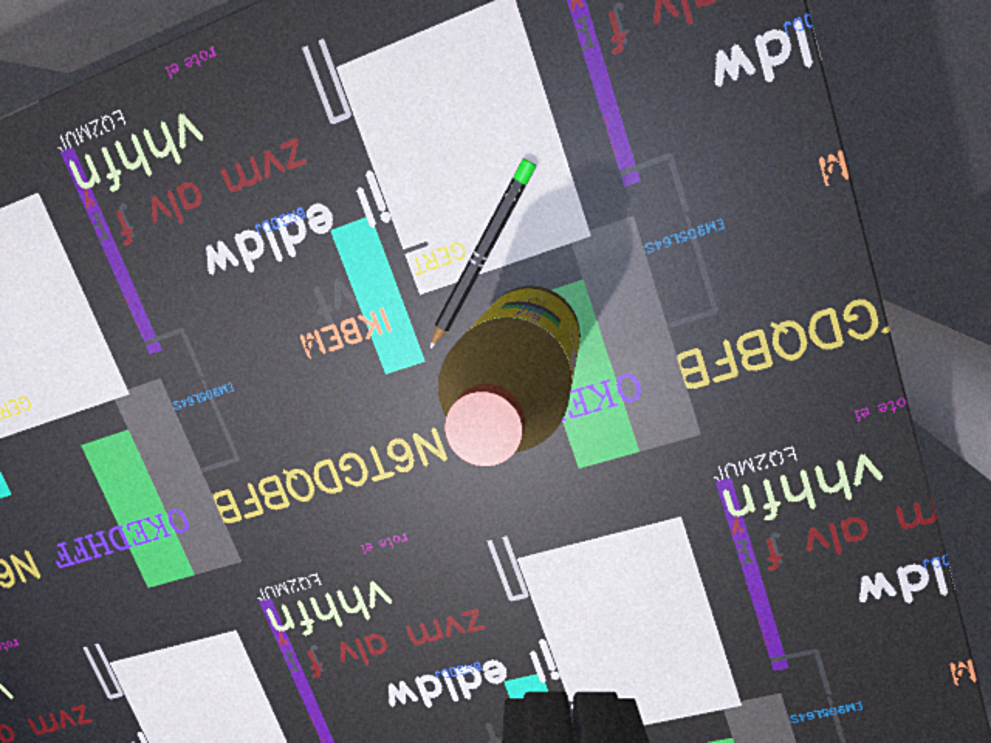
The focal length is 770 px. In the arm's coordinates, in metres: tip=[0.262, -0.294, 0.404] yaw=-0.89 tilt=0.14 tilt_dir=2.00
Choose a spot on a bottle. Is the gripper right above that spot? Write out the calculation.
Bottle: pixel (510, 376)
Going straight down, the gripper lands at: (599, 311)
Offset right in the picture: about -0.034 m
Offset up in the picture: about -0.001 m
Picture right, in the arm's axes = (cos(yaw), sin(yaw)) = (cos(-0.89), sin(-0.89)) = (0.629, -0.777)
Picture up, in the arm's axes = (-sin(yaw), cos(yaw)) = (0.777, 0.629)
Move = offset right * picture right + offset up * picture up = -0.034 * (0.629, -0.777) + (-0.001) * (0.777, 0.629) = (-0.022, 0.026) m
Target = tip + move = (0.262, -0.294) + (-0.022, 0.026) = (0.240, -0.268) m
Distance to move = sqrt((-0.022)^2 + 0.026^2) = 0.034 m
Lined up (within 0.02 m)? 0.034 >= 0.02, so no
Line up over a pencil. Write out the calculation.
Pencil: pixel (483, 248)
Going straight down, the gripper lands at: (599, 311)
Offset right in the picture: about -0.070 m
Offset up in the picture: about 0.040 m
Picture right, in the arm's axes = (cos(yaw), sin(yaw)) = (cos(-0.89), sin(-0.89)) = (0.629, -0.777)
Picture up, in the arm's axes = (-sin(yaw), cos(yaw)) = (0.777, 0.629)
Move = offset right * picture right + offset up * picture up = -0.070 * (0.629, -0.777) + 0.040 * (0.777, 0.629) = (-0.013, 0.080) m
Target = tip + move = (0.262, -0.294) + (-0.013, 0.080) = (0.249, -0.214) m
Distance to move = sqrt((-0.013)^2 + 0.080^2) = 0.081 m
Lined up before the move (within 0.02 m)? 0.081 >= 0.02, so no
